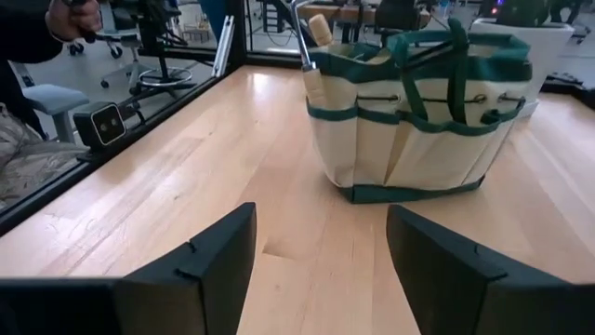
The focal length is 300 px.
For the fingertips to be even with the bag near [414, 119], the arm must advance one hundred fifty-nine millimetres.
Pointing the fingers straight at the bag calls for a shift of ninety millimetres to the right and two millimetres up.
